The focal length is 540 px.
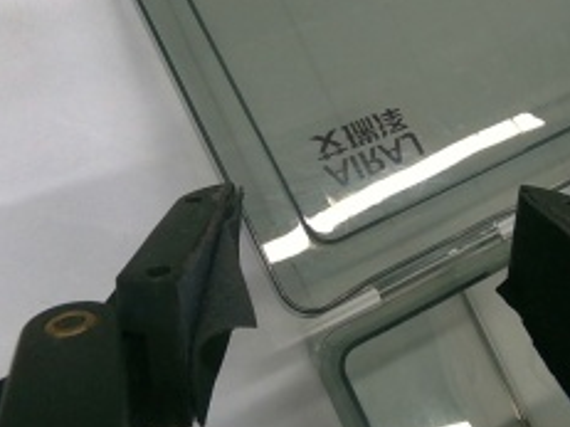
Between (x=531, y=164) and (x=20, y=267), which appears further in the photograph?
(x=531, y=164)

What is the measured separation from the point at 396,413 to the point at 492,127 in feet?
0.289

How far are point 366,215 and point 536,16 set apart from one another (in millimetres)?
91

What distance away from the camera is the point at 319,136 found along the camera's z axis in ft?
0.494

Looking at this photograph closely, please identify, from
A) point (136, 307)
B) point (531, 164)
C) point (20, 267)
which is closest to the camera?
point (136, 307)

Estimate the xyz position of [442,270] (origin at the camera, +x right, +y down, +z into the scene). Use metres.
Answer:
(0.032, 0.011, 0.105)

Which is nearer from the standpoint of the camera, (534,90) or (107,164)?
(107,164)

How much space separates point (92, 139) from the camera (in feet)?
0.465

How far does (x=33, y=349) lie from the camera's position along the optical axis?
65 millimetres

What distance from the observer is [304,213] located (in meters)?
0.146

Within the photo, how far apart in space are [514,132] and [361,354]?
0.269 ft

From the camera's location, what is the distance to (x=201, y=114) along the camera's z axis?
0.481 feet

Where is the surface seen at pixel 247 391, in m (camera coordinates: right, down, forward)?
(-0.009, 0.045, 0.138)

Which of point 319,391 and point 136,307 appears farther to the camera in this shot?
point 319,391

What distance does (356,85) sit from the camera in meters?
0.155

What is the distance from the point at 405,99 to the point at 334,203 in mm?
39

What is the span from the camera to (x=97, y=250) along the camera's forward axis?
0.138 m

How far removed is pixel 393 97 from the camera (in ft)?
0.511

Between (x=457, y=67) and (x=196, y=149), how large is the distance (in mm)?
83

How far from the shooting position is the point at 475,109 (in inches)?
6.26

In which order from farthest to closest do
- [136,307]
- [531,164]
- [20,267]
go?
[531,164] → [20,267] → [136,307]

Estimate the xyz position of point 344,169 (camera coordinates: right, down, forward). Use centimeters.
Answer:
(1.7, -1.2, 15.0)
